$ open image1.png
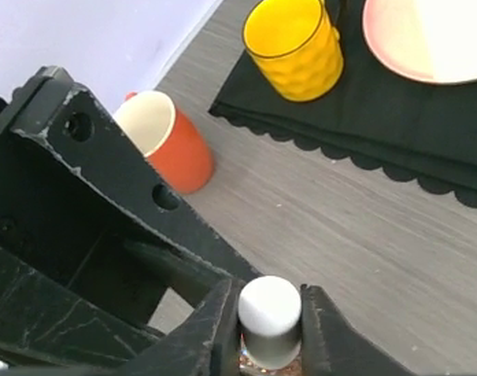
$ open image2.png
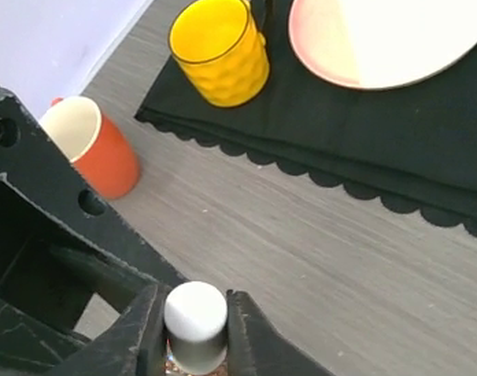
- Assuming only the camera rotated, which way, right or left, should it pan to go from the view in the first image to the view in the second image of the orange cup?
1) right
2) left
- 1
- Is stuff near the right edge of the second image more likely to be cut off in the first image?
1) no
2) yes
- 2
